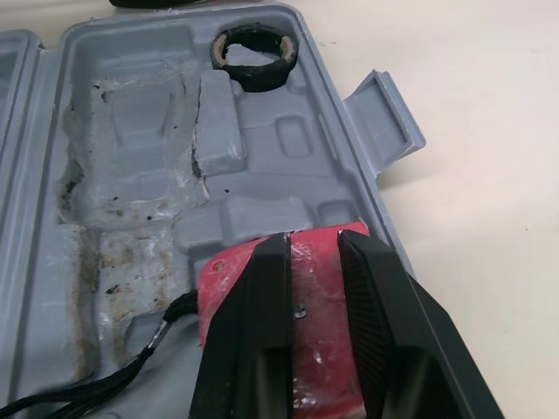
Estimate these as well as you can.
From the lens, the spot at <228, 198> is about 138 millimeters away.
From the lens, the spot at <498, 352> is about 115 millimeters away.
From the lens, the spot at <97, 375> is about 103 millimeters away.
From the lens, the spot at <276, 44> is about 182 millimeters away.
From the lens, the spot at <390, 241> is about 116 millimeters away.
